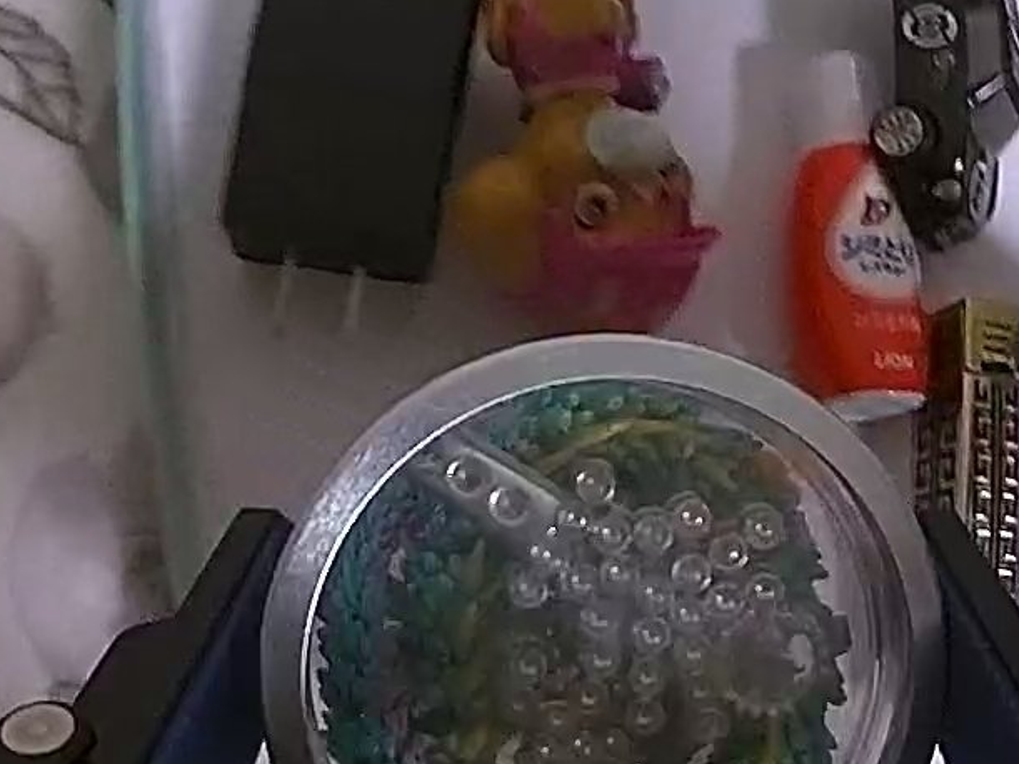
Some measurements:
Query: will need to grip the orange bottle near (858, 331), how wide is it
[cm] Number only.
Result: 2.5
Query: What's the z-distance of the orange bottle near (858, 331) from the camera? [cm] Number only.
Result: 18.6
